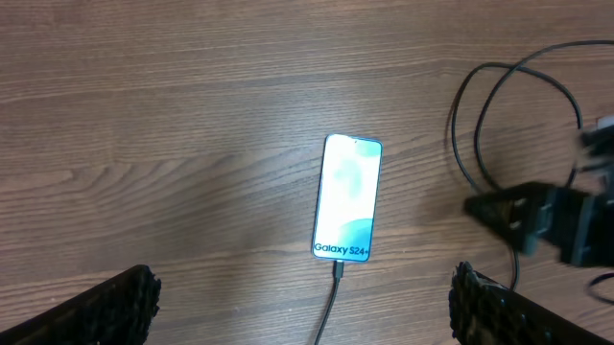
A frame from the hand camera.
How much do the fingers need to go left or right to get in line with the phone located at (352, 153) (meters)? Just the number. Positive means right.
+0.057
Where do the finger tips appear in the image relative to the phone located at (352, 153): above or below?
below
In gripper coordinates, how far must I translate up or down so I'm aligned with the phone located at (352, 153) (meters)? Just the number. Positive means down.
+0.083
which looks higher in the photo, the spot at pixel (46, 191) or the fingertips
the spot at pixel (46, 191)
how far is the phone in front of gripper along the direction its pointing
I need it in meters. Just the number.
0.301
